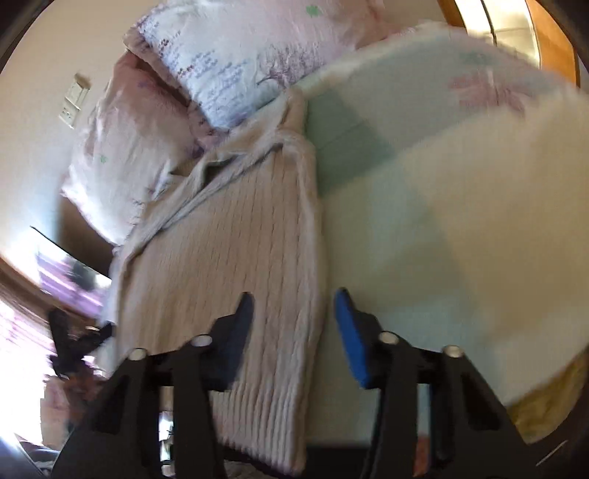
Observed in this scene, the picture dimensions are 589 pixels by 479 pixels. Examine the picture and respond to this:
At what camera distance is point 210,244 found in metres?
0.212

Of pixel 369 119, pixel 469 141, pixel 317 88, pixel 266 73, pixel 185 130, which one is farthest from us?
pixel 185 130

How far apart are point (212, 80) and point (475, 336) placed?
1.574 ft

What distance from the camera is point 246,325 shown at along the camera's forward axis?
95 millimetres

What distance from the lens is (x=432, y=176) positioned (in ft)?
0.371

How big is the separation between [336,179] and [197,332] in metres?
0.159

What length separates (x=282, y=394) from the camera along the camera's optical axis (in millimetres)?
100

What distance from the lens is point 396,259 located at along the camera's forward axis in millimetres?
108

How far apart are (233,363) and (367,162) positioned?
145 millimetres

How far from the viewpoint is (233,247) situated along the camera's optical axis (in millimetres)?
184

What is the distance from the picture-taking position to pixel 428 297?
90 millimetres

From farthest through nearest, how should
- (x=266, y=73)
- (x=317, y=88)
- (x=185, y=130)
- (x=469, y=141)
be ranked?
1. (x=185, y=130)
2. (x=266, y=73)
3. (x=317, y=88)
4. (x=469, y=141)

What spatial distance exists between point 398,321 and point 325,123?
195 mm

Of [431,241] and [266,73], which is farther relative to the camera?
[266,73]

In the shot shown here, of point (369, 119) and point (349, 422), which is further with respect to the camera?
point (369, 119)

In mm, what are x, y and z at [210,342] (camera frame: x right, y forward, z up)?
(-30, 73, -37)

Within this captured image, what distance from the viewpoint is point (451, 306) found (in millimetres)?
81

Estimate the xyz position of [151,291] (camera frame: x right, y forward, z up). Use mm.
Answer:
(-193, 259, -68)

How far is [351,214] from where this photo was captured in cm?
13.5

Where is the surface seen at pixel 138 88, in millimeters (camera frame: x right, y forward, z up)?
(-333, 315, 324)

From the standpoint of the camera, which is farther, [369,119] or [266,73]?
[266,73]

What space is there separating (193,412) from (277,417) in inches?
2.94

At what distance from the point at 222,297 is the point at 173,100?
1.548ft
